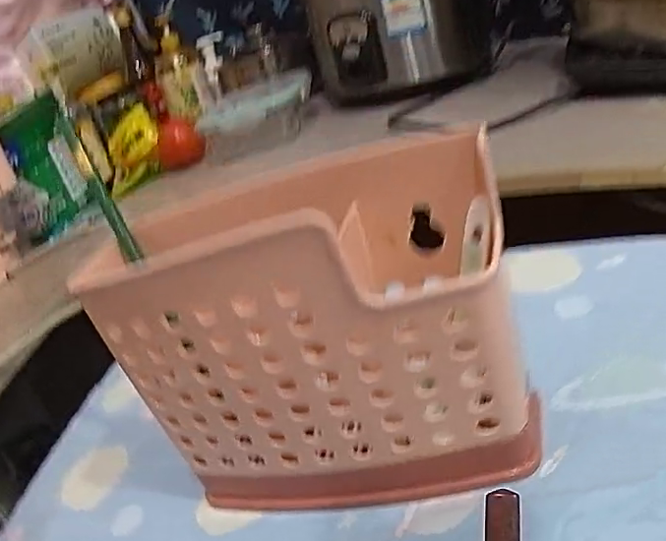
What's the camera depth reading for point <530, 167> in centimetres? Answer: Around 48.6 cm
Find which of point <480, 222> and point <522, 325> lies farther from the camera. Answer: Point <522, 325>
So how far is point <44, 166> from point <530, 167> in centimetres? Answer: Around 62.9 cm
how much deeper in the frame is point <44, 166> than point <605, 396>
Report lengths in centimetres. Answer: Around 49.2 cm
